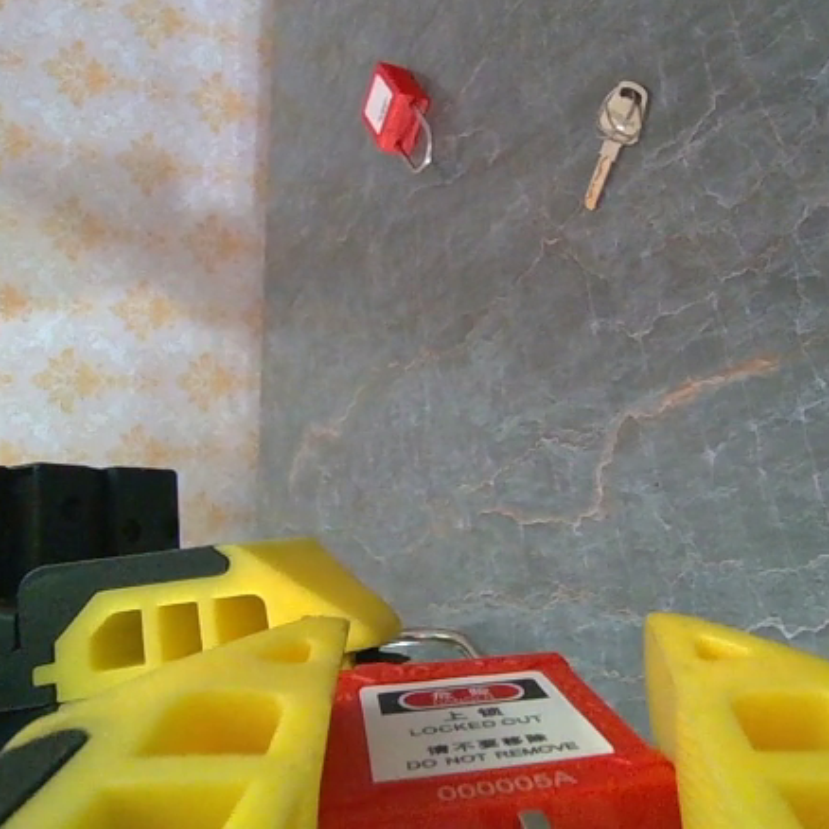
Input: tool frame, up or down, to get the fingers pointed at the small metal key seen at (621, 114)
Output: In the gripper's frame, the vertical direction toward the small metal key seen at (621, 114) is up.
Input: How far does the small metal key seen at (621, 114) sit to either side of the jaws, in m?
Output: 0.046 m to the right to line up with the small metal key seen at (621, 114).
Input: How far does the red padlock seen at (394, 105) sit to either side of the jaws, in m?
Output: 0.065 m to the left to line up with the red padlock seen at (394, 105).
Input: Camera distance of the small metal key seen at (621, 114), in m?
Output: 0.297 m, roughly.
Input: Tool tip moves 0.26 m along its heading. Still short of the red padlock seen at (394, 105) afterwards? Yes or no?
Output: yes
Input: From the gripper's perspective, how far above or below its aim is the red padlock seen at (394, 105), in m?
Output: Target offset 0.022 m up.
